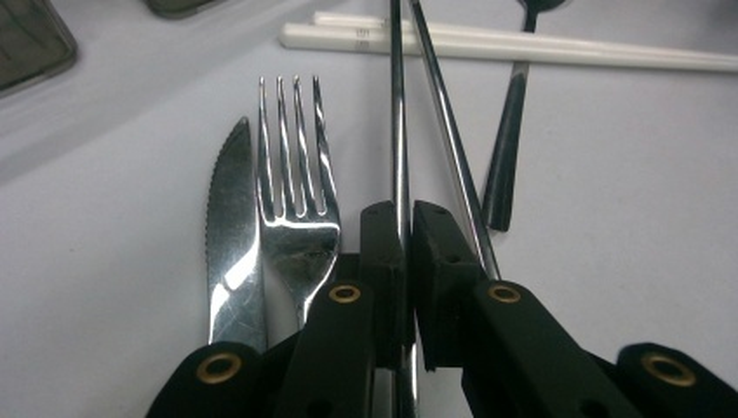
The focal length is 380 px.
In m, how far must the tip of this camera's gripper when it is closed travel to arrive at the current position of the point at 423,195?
0.020

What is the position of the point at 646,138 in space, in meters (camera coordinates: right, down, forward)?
(0.120, -0.031, 0.162)

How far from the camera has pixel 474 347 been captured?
68mm

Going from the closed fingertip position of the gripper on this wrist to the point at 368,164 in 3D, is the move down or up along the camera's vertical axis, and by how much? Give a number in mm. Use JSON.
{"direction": "up", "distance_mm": 23}

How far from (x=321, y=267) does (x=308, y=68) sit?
8.3 cm

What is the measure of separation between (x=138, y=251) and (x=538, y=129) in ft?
0.493

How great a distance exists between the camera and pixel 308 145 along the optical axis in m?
0.133

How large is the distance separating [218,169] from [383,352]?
0.077 m

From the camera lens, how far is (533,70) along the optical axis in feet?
0.558

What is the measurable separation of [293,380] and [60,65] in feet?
0.471

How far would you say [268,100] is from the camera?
139 mm

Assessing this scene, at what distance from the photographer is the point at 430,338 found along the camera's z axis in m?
0.078

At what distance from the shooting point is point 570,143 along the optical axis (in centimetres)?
15.3

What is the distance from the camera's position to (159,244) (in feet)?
0.361

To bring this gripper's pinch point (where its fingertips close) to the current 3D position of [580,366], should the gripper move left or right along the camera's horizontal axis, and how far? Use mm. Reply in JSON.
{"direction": "right", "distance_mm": 20}

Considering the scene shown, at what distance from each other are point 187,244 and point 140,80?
0.067 meters

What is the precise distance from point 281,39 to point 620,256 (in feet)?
0.498

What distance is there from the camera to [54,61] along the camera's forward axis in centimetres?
12.7

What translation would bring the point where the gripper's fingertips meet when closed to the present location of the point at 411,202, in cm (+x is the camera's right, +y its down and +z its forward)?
(0.4, -0.9, 0.8)

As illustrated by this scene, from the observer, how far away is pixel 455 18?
0.178 m

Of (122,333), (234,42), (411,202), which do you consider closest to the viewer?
(122,333)

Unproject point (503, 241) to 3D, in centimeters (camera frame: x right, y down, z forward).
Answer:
(4.6, 1.1, 12.8)

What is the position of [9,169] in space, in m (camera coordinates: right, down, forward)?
(-0.108, -0.012, 0.113)

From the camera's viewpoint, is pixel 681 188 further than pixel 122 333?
Yes

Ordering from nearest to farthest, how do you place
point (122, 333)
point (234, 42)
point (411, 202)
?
1. point (122, 333)
2. point (411, 202)
3. point (234, 42)

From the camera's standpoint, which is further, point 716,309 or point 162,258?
point 716,309

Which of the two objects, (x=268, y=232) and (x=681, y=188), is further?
(x=681, y=188)
